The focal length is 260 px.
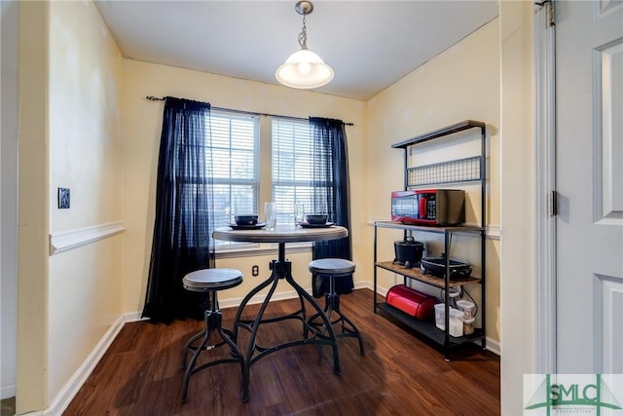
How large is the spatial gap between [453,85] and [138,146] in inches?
120

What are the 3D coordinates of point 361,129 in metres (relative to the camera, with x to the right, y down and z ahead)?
(0.68, -1.08, 3.58)

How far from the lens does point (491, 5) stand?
1880 millimetres

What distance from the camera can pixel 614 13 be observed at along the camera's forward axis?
3.03ft

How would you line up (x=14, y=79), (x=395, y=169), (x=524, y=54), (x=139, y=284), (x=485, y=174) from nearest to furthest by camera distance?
(x=524, y=54) < (x=14, y=79) < (x=485, y=174) < (x=139, y=284) < (x=395, y=169)

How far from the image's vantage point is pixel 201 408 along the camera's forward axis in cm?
142

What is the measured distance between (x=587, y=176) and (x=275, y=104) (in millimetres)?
2816

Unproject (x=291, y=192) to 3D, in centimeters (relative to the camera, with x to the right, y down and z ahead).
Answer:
(-25, -19, 323)

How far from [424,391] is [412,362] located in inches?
11.3

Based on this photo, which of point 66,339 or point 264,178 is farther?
point 264,178

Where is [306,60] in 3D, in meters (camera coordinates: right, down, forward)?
(-0.03, -0.93, 1.65)

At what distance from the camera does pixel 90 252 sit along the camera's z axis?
5.95 ft

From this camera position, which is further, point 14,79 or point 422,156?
point 422,156

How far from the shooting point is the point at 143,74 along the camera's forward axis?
103 inches

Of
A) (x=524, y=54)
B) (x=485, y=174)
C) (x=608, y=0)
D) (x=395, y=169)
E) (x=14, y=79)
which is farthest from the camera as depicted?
(x=395, y=169)

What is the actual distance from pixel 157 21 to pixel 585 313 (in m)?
3.14

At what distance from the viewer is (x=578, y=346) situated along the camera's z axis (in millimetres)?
1024

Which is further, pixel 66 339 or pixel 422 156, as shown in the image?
pixel 422 156

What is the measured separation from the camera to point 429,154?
8.53ft

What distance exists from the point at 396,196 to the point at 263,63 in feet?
6.19

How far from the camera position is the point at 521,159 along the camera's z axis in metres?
1.15

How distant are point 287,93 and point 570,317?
311 cm

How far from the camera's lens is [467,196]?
2.23 meters
